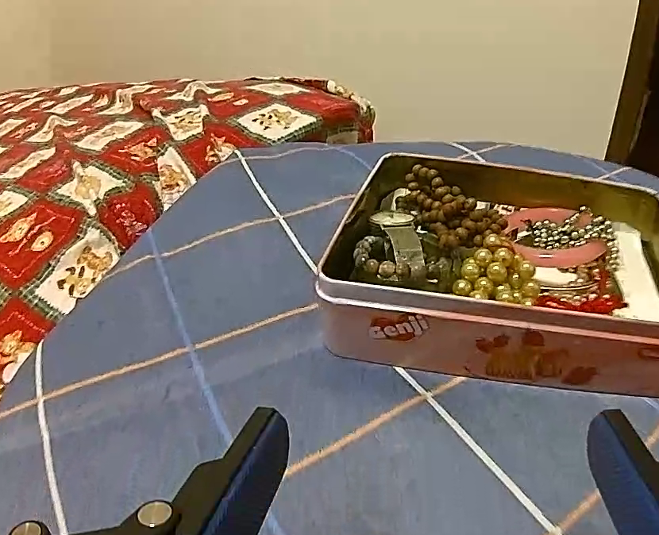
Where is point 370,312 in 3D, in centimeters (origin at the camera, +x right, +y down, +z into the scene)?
(1.9, 2.1, 22.5)

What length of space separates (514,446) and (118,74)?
6.932ft

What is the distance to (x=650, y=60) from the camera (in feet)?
3.499

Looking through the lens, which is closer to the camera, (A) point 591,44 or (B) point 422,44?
(A) point 591,44

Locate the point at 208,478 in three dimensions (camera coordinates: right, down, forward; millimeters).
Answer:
(-25, 40, 87)

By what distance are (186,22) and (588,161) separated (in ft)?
5.318

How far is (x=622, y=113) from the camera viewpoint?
3.896 ft

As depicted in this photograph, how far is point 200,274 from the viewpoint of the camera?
0.302 m

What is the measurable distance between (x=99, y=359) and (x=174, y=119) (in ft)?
1.178

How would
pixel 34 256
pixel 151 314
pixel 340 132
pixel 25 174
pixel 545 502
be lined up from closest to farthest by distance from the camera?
pixel 545 502, pixel 151 314, pixel 34 256, pixel 25 174, pixel 340 132

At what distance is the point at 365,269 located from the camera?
0.841 feet

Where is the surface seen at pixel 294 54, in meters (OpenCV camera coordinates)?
(-0.142, -0.697, 1.508)

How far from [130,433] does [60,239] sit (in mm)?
218

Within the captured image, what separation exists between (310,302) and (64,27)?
2.241 m

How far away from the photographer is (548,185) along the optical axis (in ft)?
1.016

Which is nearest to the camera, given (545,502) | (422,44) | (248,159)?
(545,502)

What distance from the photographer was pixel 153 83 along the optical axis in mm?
776

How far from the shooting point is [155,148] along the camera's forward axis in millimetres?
470

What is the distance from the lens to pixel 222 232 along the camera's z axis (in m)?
0.335

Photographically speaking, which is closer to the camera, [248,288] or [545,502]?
[545,502]

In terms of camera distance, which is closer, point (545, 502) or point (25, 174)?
point (545, 502)

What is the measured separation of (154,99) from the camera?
0.638 m

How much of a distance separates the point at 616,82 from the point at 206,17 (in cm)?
136.1
